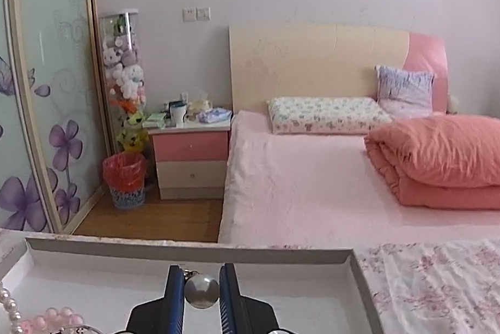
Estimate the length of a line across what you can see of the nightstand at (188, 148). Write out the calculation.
Physical span ≈ 45.8 cm
Edges: (188, 121), (190, 198)
Span in pixels = √((190 − 188)² + (198 − 121)²) = 77 px
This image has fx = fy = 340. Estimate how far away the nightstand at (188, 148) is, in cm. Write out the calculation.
Depth = focal length × physical span / span in pixels = 340 × 45.8 / 77 = 202.2 cm
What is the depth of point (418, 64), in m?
1.72
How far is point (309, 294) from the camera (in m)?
0.27
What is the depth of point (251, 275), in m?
0.29
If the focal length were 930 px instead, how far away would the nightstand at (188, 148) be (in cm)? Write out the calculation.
Depth = focal length × physical span / span in pixels = 930 × 45.8 / 77 = 553.2 cm
